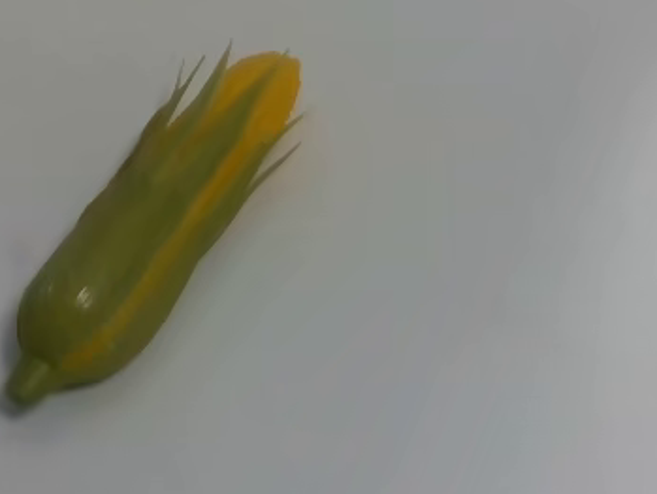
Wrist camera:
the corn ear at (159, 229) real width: 48 millimeters
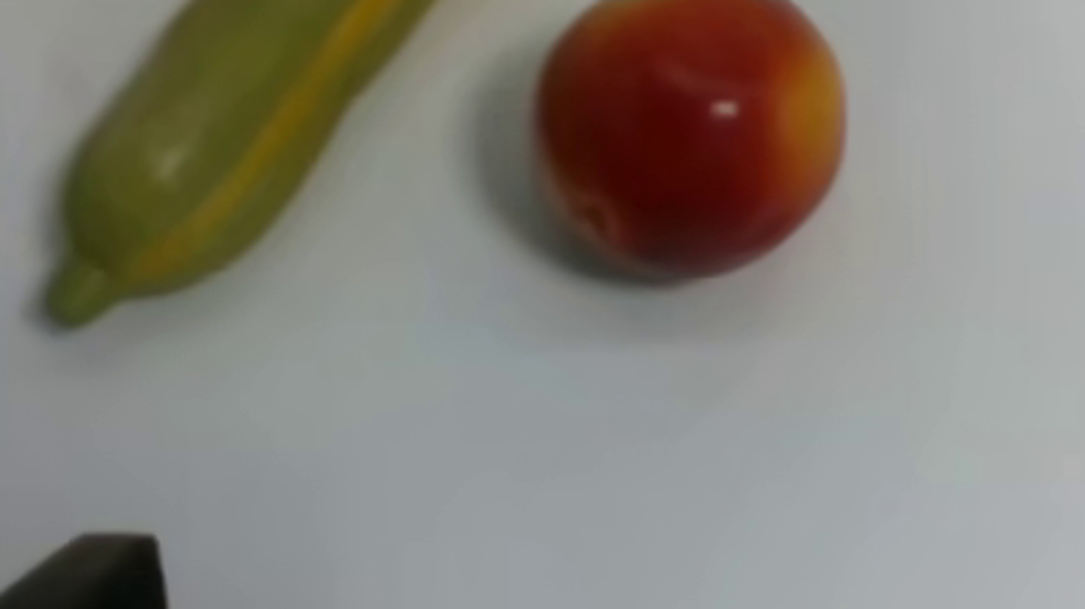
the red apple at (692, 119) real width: 78 millimeters
